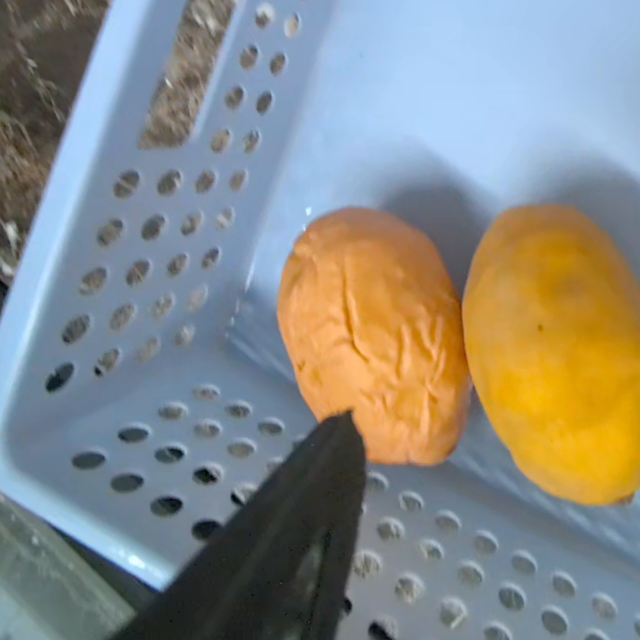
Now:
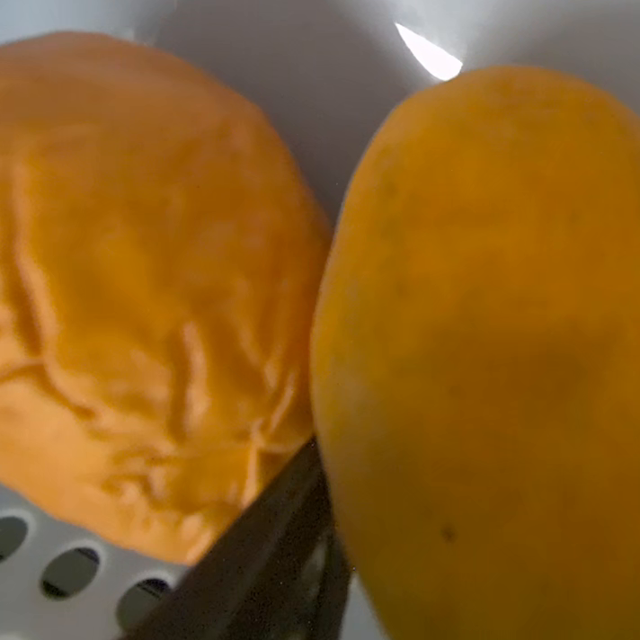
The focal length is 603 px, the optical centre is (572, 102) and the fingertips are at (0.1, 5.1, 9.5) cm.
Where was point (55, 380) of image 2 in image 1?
[356, 344]
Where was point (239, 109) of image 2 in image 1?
[418, 234]
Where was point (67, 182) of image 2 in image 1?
[363, 265]
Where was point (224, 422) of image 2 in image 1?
[415, 373]
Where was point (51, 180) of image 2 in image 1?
[357, 264]
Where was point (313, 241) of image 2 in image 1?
[446, 299]
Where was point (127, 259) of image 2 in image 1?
[383, 296]
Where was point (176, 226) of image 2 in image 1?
[400, 284]
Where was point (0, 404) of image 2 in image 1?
[335, 355]
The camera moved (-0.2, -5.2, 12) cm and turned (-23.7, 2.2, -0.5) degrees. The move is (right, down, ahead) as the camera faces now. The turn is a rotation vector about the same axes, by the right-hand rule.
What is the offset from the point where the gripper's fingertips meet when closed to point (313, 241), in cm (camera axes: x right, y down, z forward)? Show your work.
Match in image 1: (446, 299)
Lens distortion: small, but non-square pixels can throw off triangulation
Depth by eye ~ 9.8 cm
Right of the camera ~ -4.2 cm
Down from the camera ~ 2.1 cm
Offset = (right, down, depth) - fingertips = (-4.2, 2.1, 9.8) - (0.1, 5.1, 9.5) = (-4.3, -3.0, 0.3) cm
Between the fingers? no
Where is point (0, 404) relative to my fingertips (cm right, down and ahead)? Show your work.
Match in image 1: (335, 355)
Lens distortion: small
With the camera's turn undone = (335, 355) rotated by (23.7, -2.2, 0.5) degrees = (326, 92)
Parallax in x = 326 - 0 = 326 px
Pixels from centre = 326 - 572 = -246 px
Depth = (focal length * move right - pixels from centre * move ahead) / parallax = (603 * (-0.2) - (-246) * 12) / 326 = (-120.6 - (-2952)) / 326 = 2831.4 / 326 = 8.7 cm
Right of the camera ~ -8.3 cm
Down from the camera ~ 4.1 cm
Offset = (right, down, depth) - fingertips = (-8.3, 4.1, 8.7) - (0.1, 5.1, 9.5) = (-8.4, -1.0, -0.8) cm
Between the fingers? no
